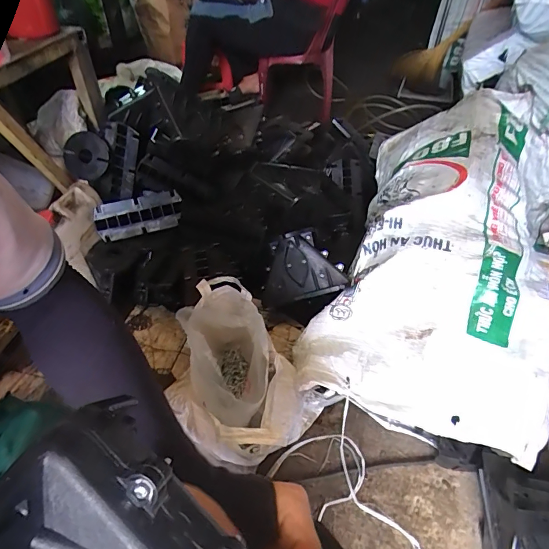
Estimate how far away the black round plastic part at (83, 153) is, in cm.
103.7
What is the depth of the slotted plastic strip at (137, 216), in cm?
99.7
